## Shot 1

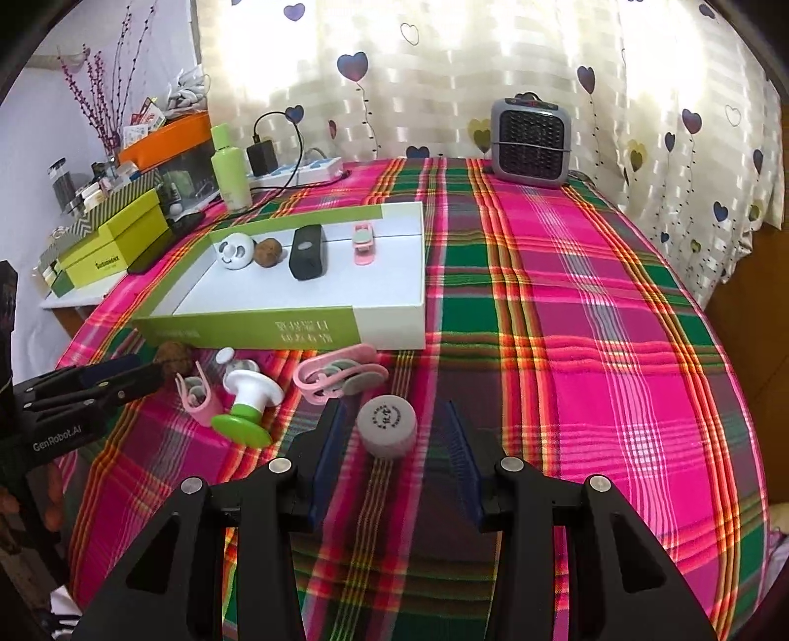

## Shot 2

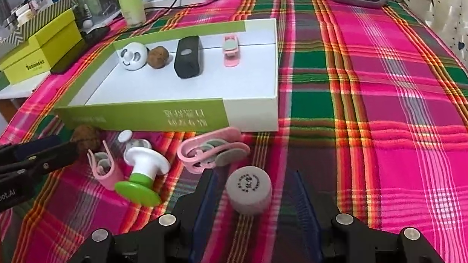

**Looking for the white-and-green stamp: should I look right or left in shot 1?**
Left

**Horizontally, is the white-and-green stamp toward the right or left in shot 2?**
Left

